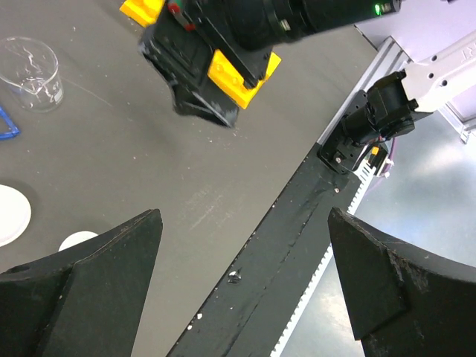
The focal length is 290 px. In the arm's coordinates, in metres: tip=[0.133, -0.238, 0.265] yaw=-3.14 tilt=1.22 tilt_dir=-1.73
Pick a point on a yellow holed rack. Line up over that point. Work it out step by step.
Yellow holed rack: at (144, 11)
Spot straight below the gripper: (168, 251)
Offset right in the picture ≈ -0.067 m
Offset up in the picture ≈ 0.340 m
Picture right, in the arm's axes = (cos(yaw), sin(yaw)) = (cos(-3.14), sin(-3.14)) = (-1.000, -0.002)
Picture up, in the arm's axes = (-sin(yaw), cos(yaw)) = (0.002, -1.000)
Move = offset right × picture right + offset up × picture up = -0.067 × (-1.000, -0.002) + 0.340 × (0.002, -1.000) = (0.068, -0.340) m
Goal = tip + move = (0.133, -0.238) + (0.068, -0.340) = (0.201, -0.578) m
Distance to move = √(0.068² + (-0.340)²) = 0.347 m
Lined up before moving (within 0.02 m)? 0.347 ≥ 0.02, so no
